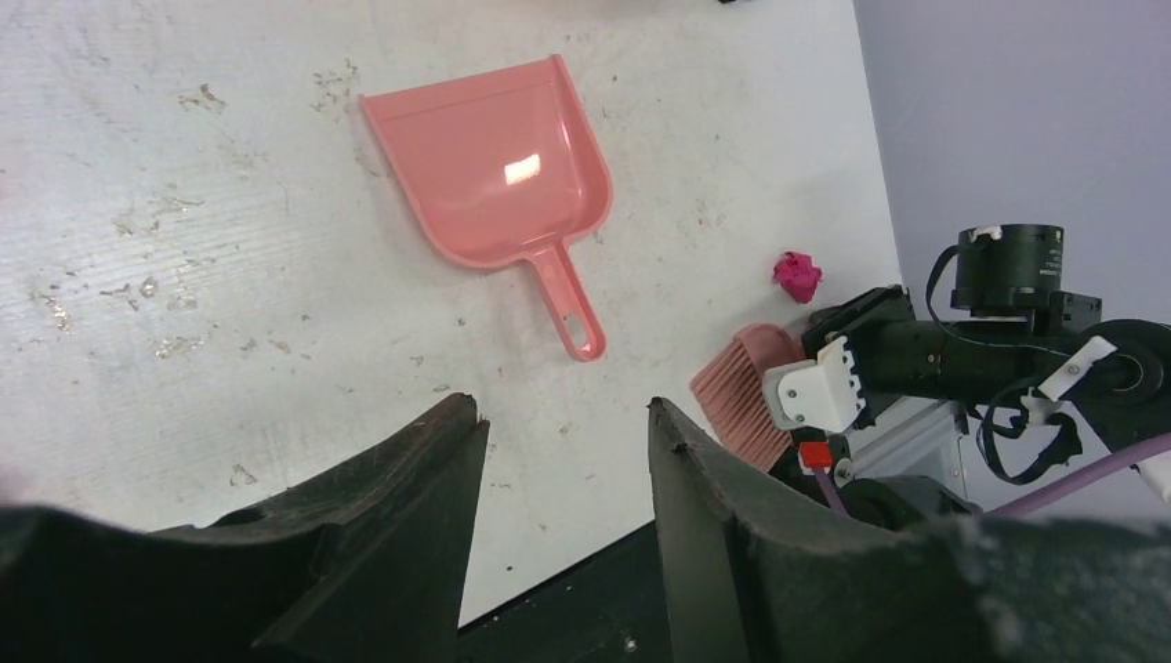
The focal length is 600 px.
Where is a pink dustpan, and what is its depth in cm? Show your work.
Location: (485, 137)
Opposite edges: (460, 79), (579, 359)
Apparent size = sqrt((579 - 460)^2 + (359 - 79)^2) = 304 px
True size: about 19.9 cm
Distance from the camera = focal length * true size / apparent size = 600 * 19.9 / 304 = 39.3 cm
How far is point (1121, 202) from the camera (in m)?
0.507
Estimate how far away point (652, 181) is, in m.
0.469
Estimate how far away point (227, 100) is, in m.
0.325
